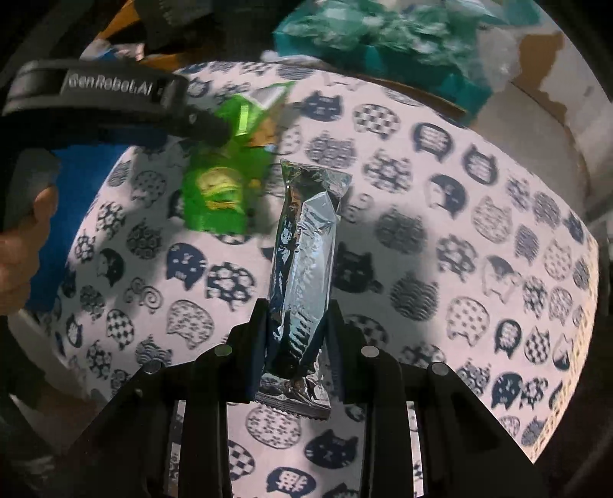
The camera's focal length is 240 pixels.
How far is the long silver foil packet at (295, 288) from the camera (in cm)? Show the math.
Actual size ≈ 2.9 cm
Opposite edges: (270, 286), (329, 292)
Apparent size = sqrt((329 - 270)^2 + (292 - 286)^2) = 59 px
Depth = focal length * actual size / apparent size = 240 * 2.9 / 59 = 11.8 cm
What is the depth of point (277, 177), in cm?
19.0
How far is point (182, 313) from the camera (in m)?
0.170
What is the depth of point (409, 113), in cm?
16.9
